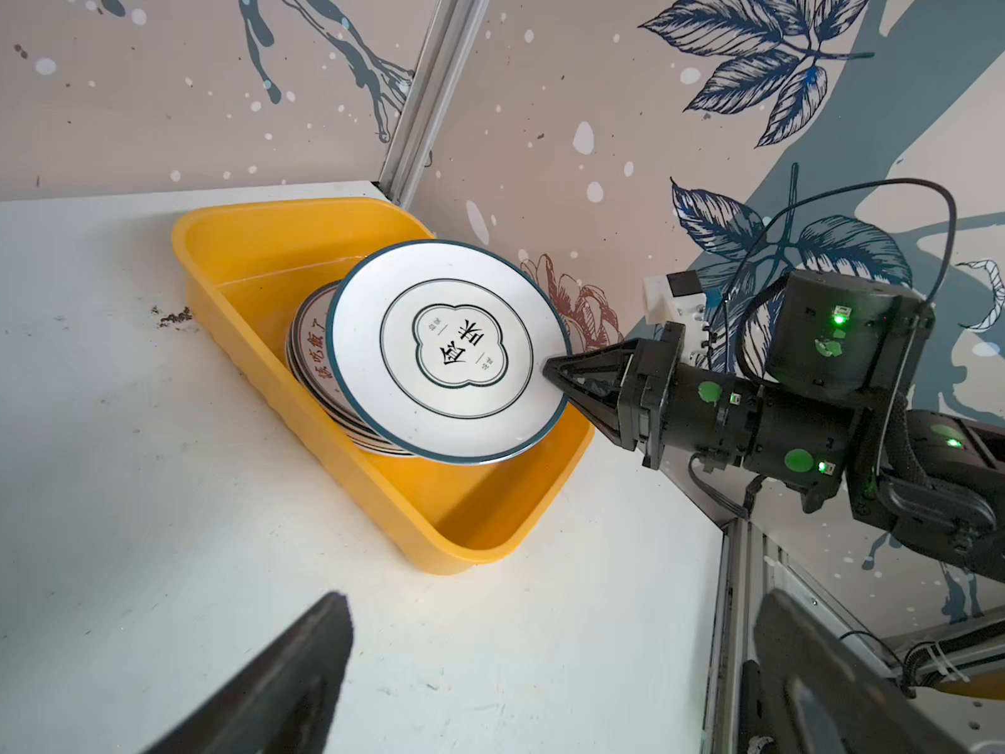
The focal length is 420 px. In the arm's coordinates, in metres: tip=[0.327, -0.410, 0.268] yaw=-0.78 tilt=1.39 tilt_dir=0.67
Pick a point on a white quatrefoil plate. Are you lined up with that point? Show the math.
White quatrefoil plate: pixel (448, 352)
Spot straight below the gripper: below the image
Offset right in the image ≈ -0.014 m
Offset up in the image ≈ 0.213 m
Image right, in the arm's axes = (cos(yaw), sin(yaw)) = (cos(-0.78), sin(-0.78)) = (0.711, -0.703)
Image up, in the arm's axes = (-sin(yaw), cos(yaw)) = (0.703, 0.711)
Move = offset right · image right + offset up · image up = -0.014 · (0.711, -0.703) + 0.213 · (0.703, 0.711) = (0.140, 0.161) m
New position = tip + move = (0.327, -0.410) + (0.140, 0.161) = (0.467, -0.249) m
Distance to move = √(0.140² + 0.161²) = 0.213 m
Lined up (within 0.02 m)? 0.213 ≥ 0.02, so no
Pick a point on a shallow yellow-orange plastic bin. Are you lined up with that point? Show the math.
Shallow yellow-orange plastic bin: pixel (370, 482)
Spot straight below the gripper: below the image
Offset right in the image ≈ -0.030 m
Offset up in the image ≈ 0.138 m
Image right, in the arm's axes = (cos(yaw), sin(yaw)) = (cos(-0.78), sin(-0.78)) = (0.711, -0.703)
Image up, in the arm's axes = (-sin(yaw), cos(yaw)) = (0.703, 0.711)
Move = offset right · image right + offset up · image up = -0.030 · (0.711, -0.703) + 0.138 · (0.703, 0.711) = (0.076, 0.119) m
New position = tip + move = (0.327, -0.410) + (0.076, 0.119) = (0.403, -0.291) m
Distance to move = √(0.076² + 0.119²) = 0.141 m
Lined up (within 0.02 m)? 0.141 ≥ 0.02, so no
